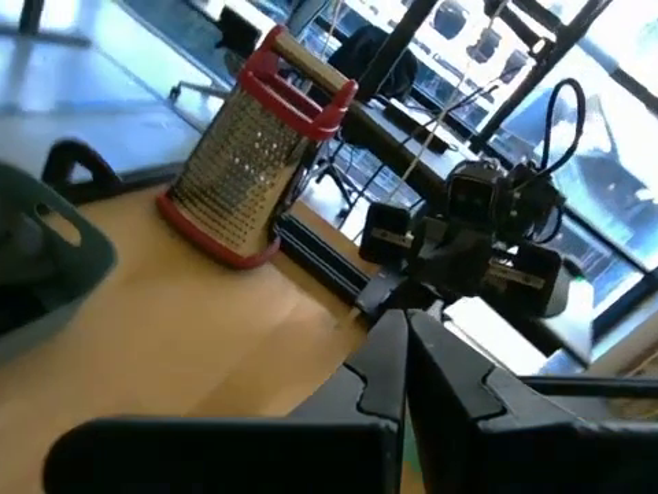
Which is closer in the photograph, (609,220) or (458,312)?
(458,312)

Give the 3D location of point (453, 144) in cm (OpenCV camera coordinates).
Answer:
(32.6, -26.8, 114.8)

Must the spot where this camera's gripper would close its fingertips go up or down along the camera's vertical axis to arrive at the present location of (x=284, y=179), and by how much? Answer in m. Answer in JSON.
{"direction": "up", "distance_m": 0.099}

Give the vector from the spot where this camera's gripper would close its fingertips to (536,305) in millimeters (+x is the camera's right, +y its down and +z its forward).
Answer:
(170, 32, 279)

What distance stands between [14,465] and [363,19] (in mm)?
3266

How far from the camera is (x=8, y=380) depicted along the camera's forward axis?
1.077ft

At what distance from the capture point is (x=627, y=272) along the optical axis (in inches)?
123.86

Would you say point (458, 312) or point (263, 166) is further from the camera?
point (458, 312)

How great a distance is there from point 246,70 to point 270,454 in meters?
0.502

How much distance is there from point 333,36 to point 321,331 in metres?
2.951

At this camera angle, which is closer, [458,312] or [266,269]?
[266,269]

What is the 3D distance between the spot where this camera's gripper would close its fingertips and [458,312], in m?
0.757

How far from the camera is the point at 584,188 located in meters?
3.119

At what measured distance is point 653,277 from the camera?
306.2 centimetres

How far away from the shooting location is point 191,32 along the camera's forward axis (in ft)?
10.785

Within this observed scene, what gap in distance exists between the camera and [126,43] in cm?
324.6

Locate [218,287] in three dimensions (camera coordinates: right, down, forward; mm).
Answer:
(-127, 47, 522)

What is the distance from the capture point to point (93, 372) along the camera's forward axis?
0.365 meters

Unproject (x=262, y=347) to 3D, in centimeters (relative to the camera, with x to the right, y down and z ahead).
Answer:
(-7.2, 10.9, 48.7)

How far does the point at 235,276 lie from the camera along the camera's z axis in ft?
1.819

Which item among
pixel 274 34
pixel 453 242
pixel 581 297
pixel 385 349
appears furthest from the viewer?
pixel 581 297

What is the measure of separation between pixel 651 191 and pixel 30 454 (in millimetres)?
3682

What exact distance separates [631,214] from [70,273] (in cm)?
361.3

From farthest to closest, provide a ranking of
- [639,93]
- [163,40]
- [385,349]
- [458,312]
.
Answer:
[163,40]
[639,93]
[458,312]
[385,349]

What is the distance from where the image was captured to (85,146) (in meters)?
0.511

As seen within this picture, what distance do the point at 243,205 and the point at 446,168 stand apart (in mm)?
600

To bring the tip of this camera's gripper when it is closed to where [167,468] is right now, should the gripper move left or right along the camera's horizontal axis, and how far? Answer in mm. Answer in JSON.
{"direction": "left", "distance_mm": 31}
